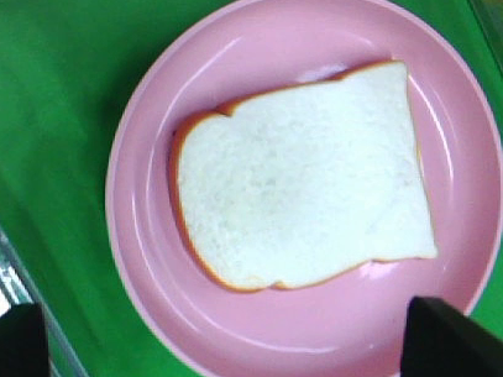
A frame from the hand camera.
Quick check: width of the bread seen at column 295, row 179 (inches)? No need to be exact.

That'd be about 5 in.

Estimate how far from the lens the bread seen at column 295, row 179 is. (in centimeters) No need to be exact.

It's roughly 30 cm from the lens.

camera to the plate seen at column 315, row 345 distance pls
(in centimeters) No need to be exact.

About 32 cm.

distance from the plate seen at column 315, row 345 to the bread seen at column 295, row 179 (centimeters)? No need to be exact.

Best guess: 9 cm.

